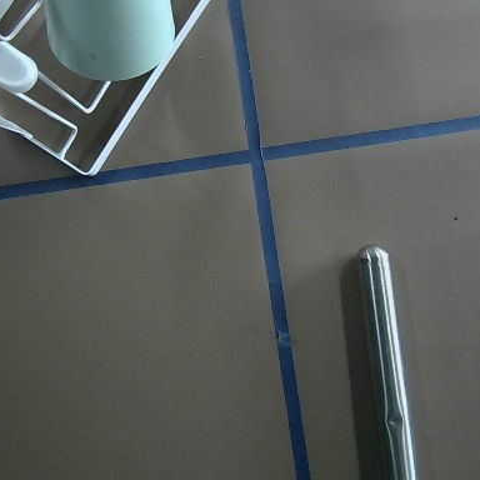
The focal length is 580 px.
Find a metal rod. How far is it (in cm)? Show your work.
Location: (385, 368)
Opposite edges: (370, 365), (402, 361)
Apparent span = sqrt((402 - 370)**2 + (365 - 361)**2) = 32 px
Actual span ~ 2.2 cm
Depth = focal length * actual span / apparent span = 580 * 2.2 / 32 = 39.9 cm
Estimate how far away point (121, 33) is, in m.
0.316
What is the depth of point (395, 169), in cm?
42.4
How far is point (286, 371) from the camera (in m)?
0.417
